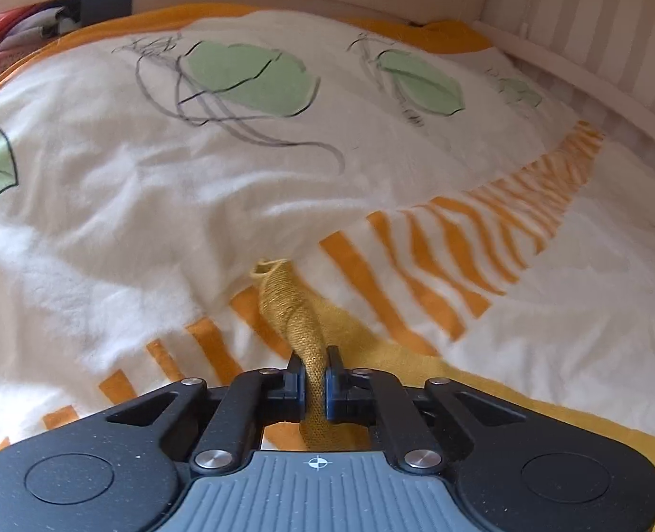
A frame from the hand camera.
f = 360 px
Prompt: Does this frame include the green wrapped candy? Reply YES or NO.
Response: NO

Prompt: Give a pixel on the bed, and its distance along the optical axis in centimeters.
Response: <559, 59>, 75.6 centimetres

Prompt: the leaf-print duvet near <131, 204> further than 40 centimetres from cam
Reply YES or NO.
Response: NO

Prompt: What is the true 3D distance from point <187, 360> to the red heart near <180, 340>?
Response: The camera can't see the red heart from here.

